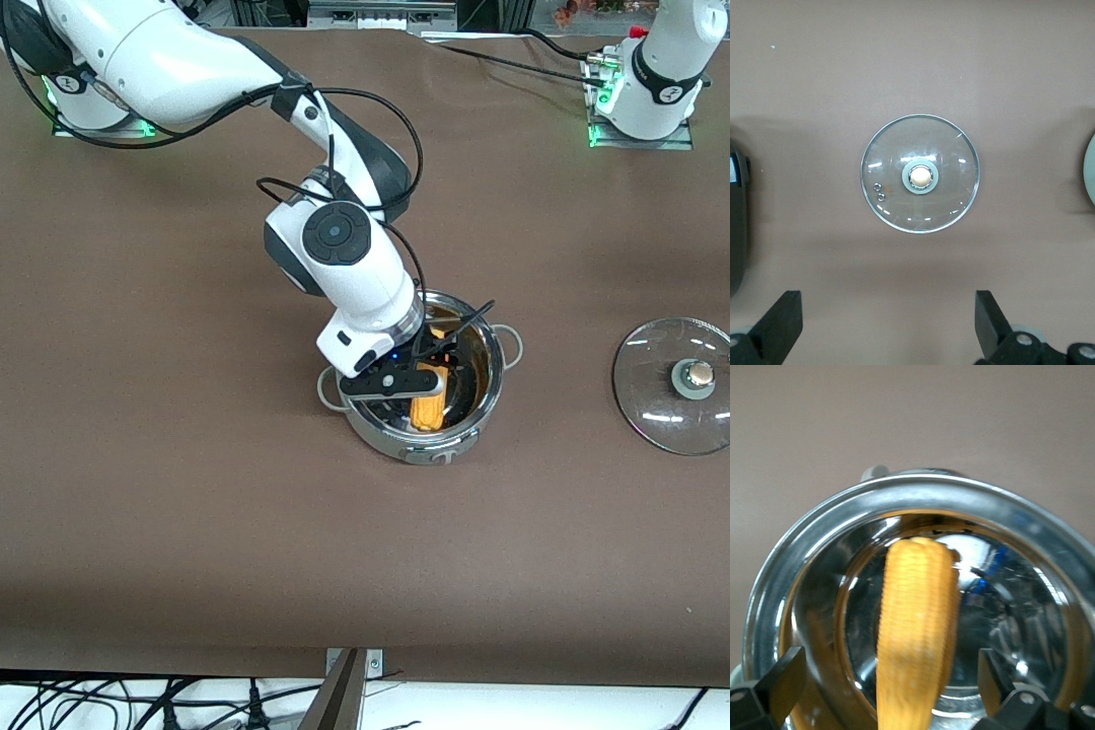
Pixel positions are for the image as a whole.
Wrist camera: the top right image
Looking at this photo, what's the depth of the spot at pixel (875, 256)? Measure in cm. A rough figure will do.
approximately 61 centimetres
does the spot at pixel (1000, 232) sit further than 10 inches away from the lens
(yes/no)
yes
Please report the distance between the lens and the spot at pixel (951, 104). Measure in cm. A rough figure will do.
approximately 59 centimetres
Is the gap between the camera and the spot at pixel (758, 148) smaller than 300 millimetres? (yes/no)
no
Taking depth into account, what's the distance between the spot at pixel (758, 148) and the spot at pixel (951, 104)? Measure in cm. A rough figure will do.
approximately 40 centimetres
